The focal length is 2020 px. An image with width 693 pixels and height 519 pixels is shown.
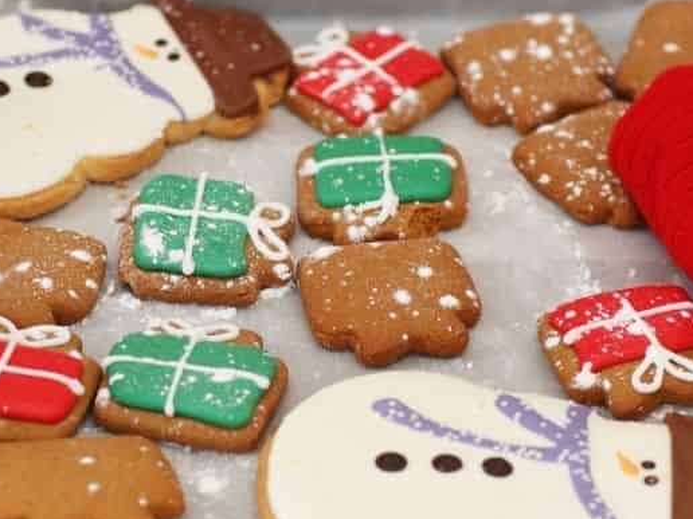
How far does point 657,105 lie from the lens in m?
0.75

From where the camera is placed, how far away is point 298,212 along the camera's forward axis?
2.51 feet

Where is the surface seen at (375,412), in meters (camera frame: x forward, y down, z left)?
(0.65, 0.05, -0.01)

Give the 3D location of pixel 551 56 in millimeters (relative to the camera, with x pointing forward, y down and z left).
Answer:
(824, -81, -82)

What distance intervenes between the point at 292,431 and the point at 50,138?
0.18 m

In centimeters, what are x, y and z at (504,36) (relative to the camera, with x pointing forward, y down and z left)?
(83, -9, -6)

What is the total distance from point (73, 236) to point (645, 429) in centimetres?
22

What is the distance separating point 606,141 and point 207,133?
156 millimetres

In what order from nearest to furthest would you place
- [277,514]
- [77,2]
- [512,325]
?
1. [277,514]
2. [512,325]
3. [77,2]

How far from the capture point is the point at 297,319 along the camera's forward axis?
72 cm

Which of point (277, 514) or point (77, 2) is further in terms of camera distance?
point (77, 2)

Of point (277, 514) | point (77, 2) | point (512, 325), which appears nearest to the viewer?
point (277, 514)

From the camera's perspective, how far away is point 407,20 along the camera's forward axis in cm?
87

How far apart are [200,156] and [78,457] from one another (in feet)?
0.68

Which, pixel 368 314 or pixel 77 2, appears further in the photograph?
pixel 77 2

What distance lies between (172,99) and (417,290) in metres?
0.15

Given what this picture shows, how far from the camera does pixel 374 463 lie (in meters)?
0.64

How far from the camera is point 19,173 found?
0.75m

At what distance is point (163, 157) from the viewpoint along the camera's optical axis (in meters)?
0.79

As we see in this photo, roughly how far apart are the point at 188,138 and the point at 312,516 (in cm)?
24

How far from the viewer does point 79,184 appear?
0.76 metres

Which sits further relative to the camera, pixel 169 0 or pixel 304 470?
pixel 169 0

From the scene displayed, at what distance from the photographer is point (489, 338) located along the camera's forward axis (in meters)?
0.72
